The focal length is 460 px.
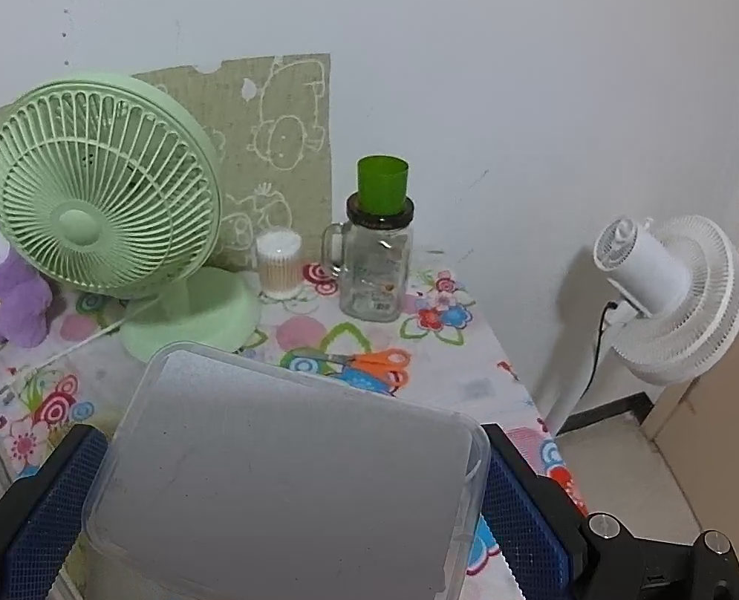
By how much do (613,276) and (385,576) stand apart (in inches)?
26.22

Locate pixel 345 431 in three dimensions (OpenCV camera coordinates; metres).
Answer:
(-0.005, 0.029, 0.099)

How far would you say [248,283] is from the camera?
23.31 inches

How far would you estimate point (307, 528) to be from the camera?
0.284 feet

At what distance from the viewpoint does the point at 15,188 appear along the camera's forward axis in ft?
0.87

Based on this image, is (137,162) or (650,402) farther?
(650,402)

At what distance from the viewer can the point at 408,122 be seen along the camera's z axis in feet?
1.83

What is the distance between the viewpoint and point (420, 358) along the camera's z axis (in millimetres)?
508

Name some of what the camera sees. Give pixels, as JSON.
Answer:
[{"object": "clear plastic container", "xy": [282, 491]}]

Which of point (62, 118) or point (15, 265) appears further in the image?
point (15, 265)

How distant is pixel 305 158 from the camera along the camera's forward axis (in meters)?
0.55

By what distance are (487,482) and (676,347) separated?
0.67m

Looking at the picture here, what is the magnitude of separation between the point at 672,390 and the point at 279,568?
57.90 inches

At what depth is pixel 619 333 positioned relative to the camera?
2.292ft

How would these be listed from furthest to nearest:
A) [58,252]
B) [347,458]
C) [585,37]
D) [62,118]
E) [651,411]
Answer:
1. [651,411]
2. [585,37]
3. [58,252]
4. [62,118]
5. [347,458]

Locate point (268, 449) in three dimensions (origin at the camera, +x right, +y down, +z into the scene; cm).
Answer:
(-2.1, 3.3, 9.5)

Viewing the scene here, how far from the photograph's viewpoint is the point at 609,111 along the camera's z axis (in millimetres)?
624

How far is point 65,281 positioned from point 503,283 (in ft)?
2.21
